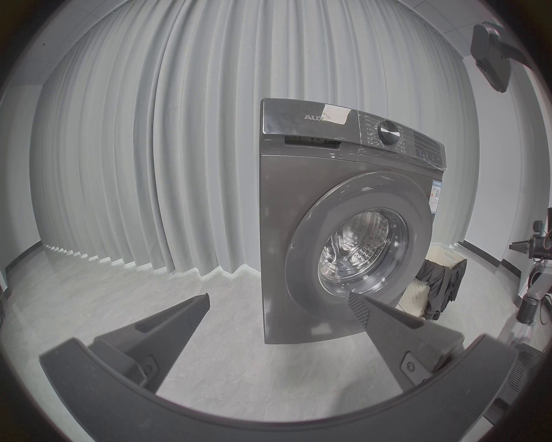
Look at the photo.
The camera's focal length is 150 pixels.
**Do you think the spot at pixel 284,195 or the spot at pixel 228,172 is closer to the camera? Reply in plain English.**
I'd say the spot at pixel 284,195.

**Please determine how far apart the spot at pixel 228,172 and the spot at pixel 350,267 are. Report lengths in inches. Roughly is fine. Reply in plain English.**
About 30 inches, straight-line.

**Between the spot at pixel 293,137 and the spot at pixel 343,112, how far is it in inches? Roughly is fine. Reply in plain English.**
My estimate is 5 inches.

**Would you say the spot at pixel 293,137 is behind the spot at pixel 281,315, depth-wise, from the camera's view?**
No.

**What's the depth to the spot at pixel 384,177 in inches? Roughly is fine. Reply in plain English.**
Maybe 11 inches.

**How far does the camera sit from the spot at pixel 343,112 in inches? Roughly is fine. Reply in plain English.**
10 inches or so.

